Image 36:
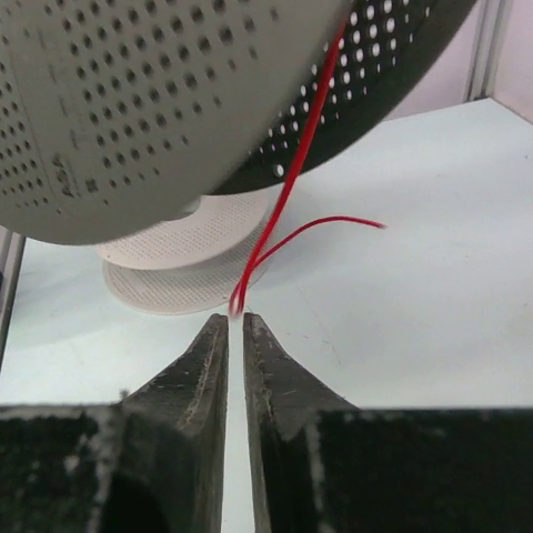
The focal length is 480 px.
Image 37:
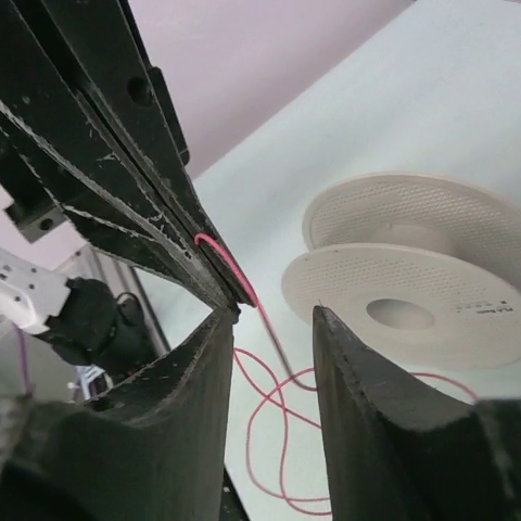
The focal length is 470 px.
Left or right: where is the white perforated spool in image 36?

Left

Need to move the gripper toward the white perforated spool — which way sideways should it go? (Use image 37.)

Right

